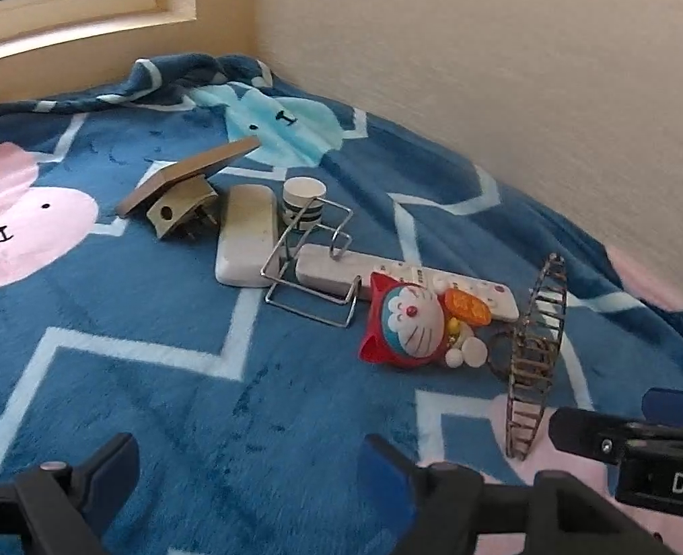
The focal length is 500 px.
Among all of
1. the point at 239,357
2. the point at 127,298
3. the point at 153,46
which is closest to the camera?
the point at 239,357

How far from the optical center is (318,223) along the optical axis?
371 mm

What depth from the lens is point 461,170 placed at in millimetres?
437

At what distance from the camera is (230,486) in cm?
20.3

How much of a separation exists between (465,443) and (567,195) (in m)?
0.25

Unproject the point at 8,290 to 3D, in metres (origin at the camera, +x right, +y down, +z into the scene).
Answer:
(-0.211, 0.005, 0.270)

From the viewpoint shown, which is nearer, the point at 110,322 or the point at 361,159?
the point at 110,322

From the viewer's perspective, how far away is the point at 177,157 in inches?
17.25

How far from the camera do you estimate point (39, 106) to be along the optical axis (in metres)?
0.42

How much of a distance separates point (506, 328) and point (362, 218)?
14.5 cm

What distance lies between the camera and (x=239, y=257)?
0.31 metres

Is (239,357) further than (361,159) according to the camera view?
No

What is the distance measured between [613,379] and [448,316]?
0.14m

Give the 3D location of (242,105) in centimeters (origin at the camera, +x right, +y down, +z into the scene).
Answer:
(-9.8, -18.2, 50.0)

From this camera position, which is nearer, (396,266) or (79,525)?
(79,525)

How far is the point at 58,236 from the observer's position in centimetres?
32.2

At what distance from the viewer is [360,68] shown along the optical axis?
19.81 inches

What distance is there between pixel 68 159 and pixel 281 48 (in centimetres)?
29.5

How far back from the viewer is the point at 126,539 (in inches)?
6.75

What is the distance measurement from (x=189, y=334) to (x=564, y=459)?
8.72 inches

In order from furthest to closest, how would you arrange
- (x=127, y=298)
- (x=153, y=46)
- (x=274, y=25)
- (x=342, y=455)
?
(x=274, y=25) → (x=153, y=46) → (x=127, y=298) → (x=342, y=455)

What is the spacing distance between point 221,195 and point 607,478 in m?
0.33

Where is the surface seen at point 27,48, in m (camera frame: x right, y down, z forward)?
(-0.318, -0.255, 0.417)
